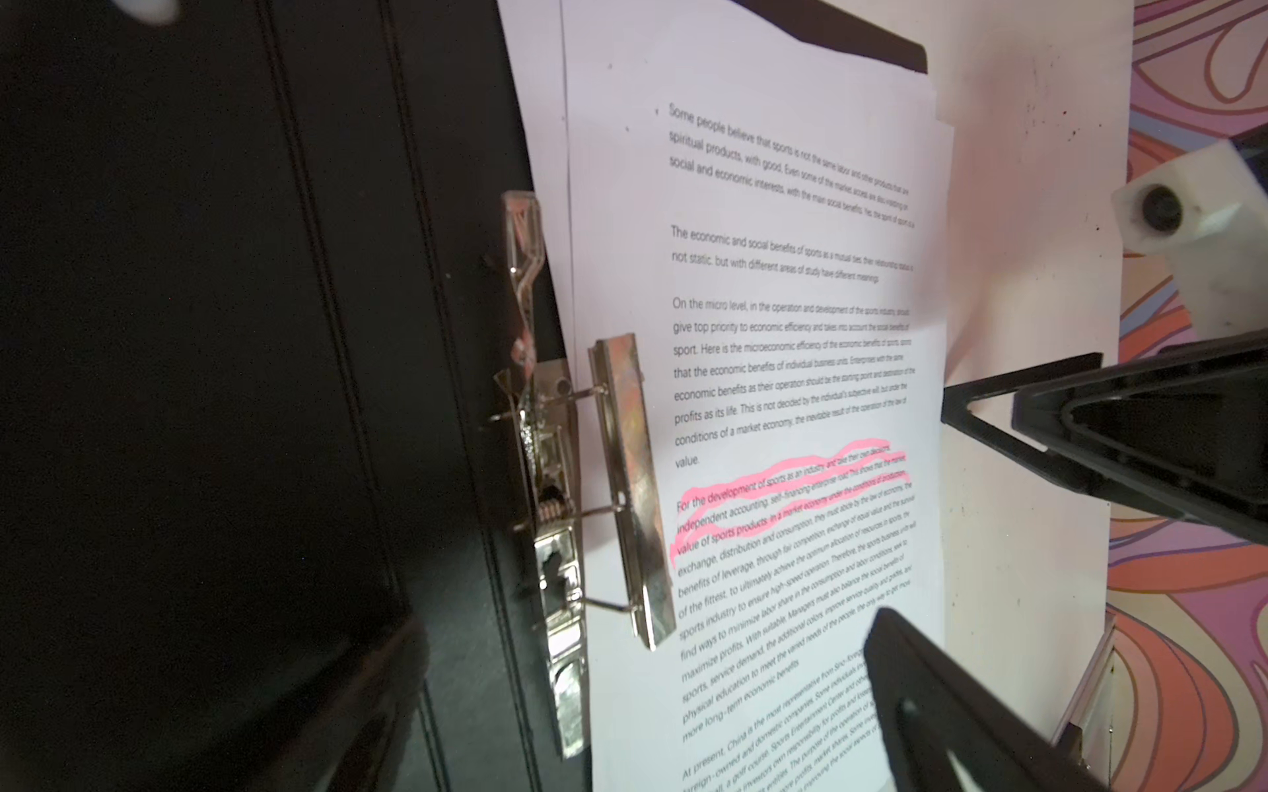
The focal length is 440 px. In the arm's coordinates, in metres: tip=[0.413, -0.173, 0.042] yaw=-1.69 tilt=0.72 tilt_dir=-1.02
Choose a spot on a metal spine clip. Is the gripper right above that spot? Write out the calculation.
Metal spine clip: at (535, 381)
Going straight down, the gripper lands at: (567, 589)
Gap right in the image ≈ -0.009 m
Gap up in the image ≈ 0.053 m
Image right, in the arm's axes = (cos(yaw), sin(yaw)) = (cos(-1.69), sin(-1.69)) = (-0.119, -0.993)
Image up, in the arm's axes = (-sin(yaw), cos(yaw)) = (0.993, -0.119)
Move = gap right × image right + gap up × image up = -0.009 × (-0.119, -0.993) + 0.053 × (0.993, -0.119) = (0.054, 0.003) m
Goal = tip + move = (0.413, -0.173) + (0.054, 0.003) = (0.467, -0.170) m
Distance to move = √(0.054² + 0.003²) = 0.054 m
Lined up (within 0.02 m)? 0.054 ≥ 0.02, so no
